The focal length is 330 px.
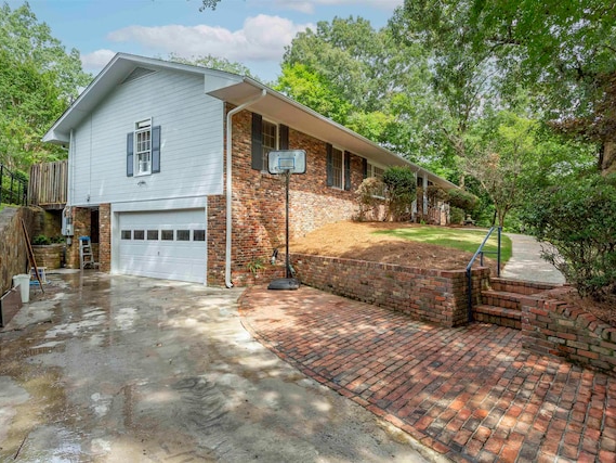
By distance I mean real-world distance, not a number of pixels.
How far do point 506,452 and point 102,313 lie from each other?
19.3ft

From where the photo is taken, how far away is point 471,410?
2.63 m

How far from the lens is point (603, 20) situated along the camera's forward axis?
5.29 metres

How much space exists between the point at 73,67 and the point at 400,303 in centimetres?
3027

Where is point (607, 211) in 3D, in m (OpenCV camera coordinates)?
(3.34, -0.22, 3.64)

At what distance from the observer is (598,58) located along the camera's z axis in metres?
6.97

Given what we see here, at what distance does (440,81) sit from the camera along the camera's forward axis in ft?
31.6

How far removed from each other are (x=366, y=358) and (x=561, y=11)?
582cm

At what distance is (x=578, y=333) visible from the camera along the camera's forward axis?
3481 mm

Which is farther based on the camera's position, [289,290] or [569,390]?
[289,290]

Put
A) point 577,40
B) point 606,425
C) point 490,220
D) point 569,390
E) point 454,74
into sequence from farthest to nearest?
point 490,220 > point 454,74 > point 577,40 > point 569,390 > point 606,425

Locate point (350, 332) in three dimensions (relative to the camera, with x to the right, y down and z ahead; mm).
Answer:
(596, 1419, 4589)

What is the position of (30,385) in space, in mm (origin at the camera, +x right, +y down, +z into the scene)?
(-2549, 1414, 2980)

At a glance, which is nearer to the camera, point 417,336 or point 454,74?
point 417,336

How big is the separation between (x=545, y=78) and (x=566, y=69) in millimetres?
839

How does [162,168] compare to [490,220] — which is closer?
[162,168]

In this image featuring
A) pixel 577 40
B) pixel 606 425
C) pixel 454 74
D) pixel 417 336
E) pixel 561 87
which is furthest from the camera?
pixel 454 74

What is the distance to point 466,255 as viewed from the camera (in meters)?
6.53

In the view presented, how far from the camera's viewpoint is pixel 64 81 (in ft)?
77.9

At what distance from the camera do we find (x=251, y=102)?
7.51m

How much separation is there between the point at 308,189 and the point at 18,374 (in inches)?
320

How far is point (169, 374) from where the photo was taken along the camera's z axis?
3248 millimetres

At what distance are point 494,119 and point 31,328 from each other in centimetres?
2385
